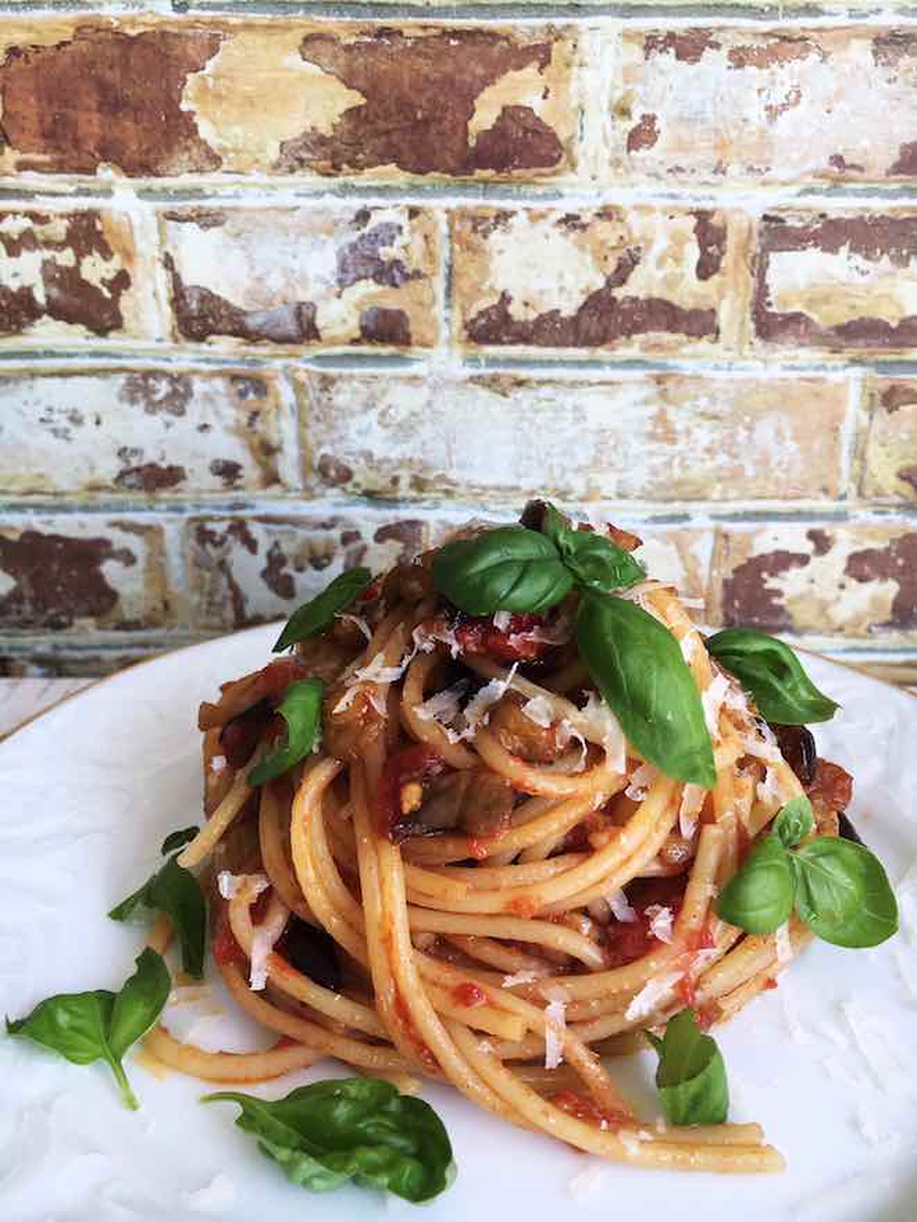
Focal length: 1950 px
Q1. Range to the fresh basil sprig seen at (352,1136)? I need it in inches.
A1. 14.0 inches.

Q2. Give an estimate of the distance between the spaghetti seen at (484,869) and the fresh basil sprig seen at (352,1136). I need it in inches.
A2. 2.6 inches.

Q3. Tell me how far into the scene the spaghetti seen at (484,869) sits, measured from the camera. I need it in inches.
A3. 15.7 inches.

